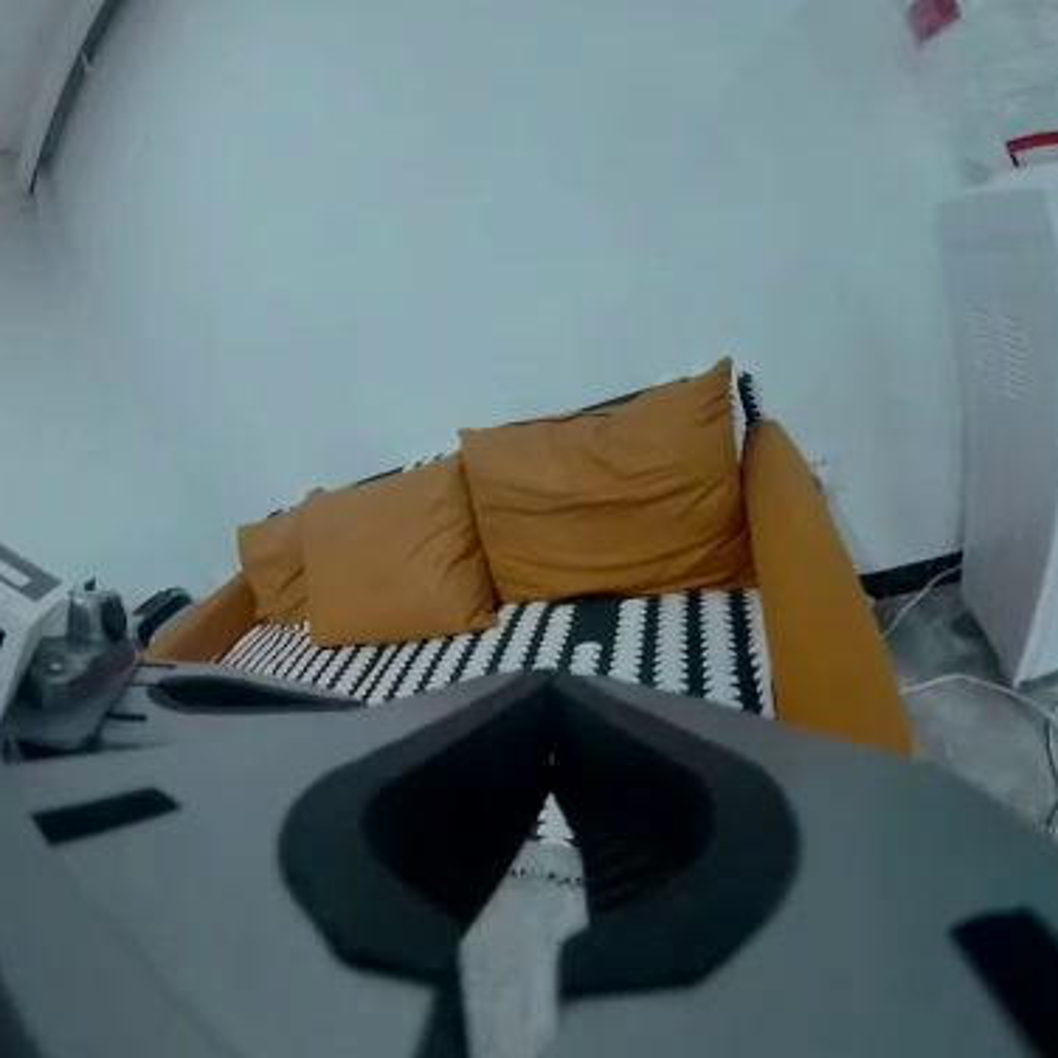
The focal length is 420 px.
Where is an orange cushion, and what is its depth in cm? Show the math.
Pixel: (617, 499)
Endpoints: (596, 412), (616, 591)
Apparent span = √((616 - 596)² + (591 - 412)²) = 180 px
True span ≈ 29.8 cm
Depth = focal length × true span / apparent span = 420 × 29.8 / 180 = 69.5 cm
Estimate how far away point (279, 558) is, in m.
1.052
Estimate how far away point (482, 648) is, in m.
0.715
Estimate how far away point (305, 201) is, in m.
0.790
